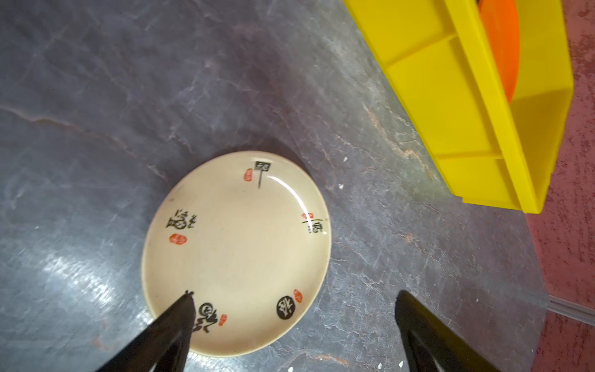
<question>If the robot picked up the cream plate at pixel (238, 241), which way would it have to carry it in the image to reach the yellow bin at pixel (492, 142), down or up? Return JSON.</question>
<answer>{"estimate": "up"}</answer>
<question>which way does the cream plate at pixel (238, 241) need to move to get to the yellow bin at pixel (492, 142)? left or right? Return JSON.</question>
<answer>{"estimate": "right"}</answer>
<question>Hey, if I nudge the gripper 3 cm forward, are the fingertips going to end up past the cream plate at pixel (238, 241)? Return JSON.</question>
<answer>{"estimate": false}</answer>
<question>Assess: does a 8 cm forward motion of the gripper leave the fingertips short of the yellow bin at pixel (492, 142)? Return JSON.</question>
<answer>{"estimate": true}</answer>
